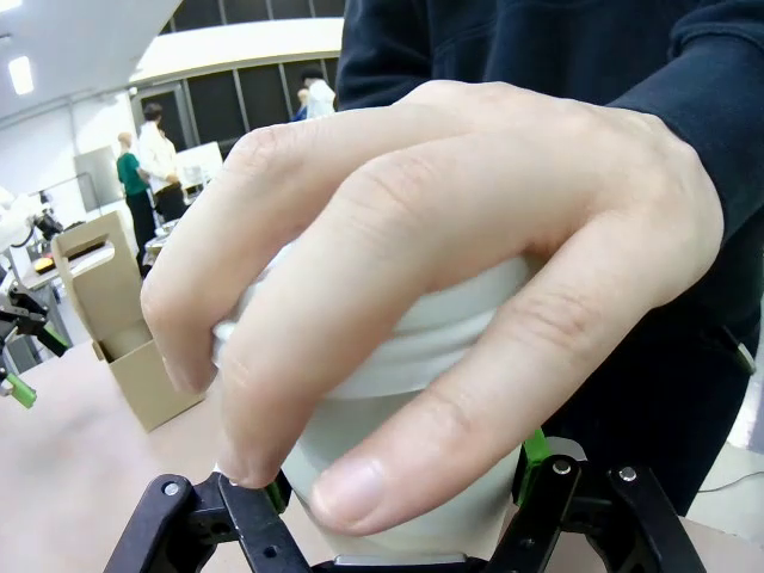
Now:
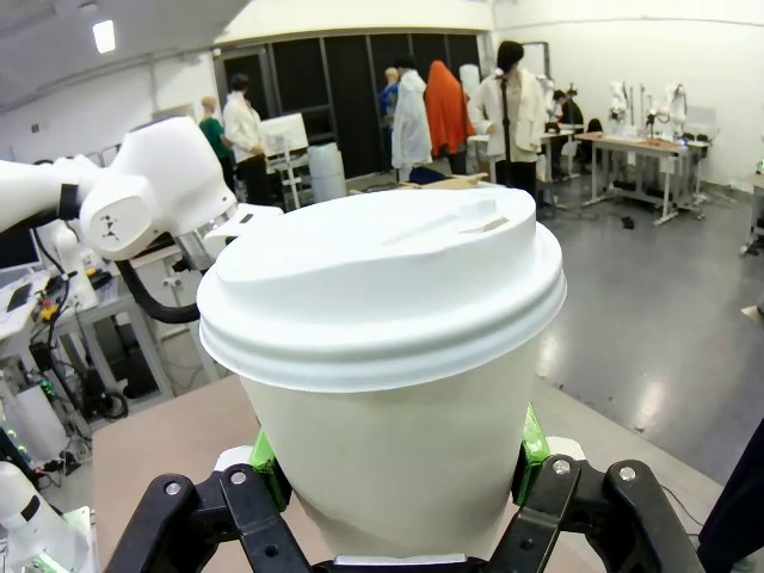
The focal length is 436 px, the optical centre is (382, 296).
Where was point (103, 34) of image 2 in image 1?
[19, 72]
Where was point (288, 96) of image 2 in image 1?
[205, 129]
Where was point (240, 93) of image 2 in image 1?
[153, 123]
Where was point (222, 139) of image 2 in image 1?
[139, 172]
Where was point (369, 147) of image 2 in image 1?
hidden
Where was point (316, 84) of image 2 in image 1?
[233, 115]
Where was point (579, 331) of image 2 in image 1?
hidden
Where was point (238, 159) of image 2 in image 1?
[154, 190]
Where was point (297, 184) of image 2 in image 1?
hidden
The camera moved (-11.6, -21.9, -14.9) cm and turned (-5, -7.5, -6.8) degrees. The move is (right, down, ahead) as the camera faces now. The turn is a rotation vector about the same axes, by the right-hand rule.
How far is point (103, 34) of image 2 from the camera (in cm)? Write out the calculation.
In image 1: (19, 72)
Lens distortion: too large to triangulate
Estimated depth ≈ 288.6 cm
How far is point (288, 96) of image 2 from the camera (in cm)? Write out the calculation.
In image 1: (205, 129)
Lens distortion: too large to triangulate
Estimated depth ≈ 599.3 cm
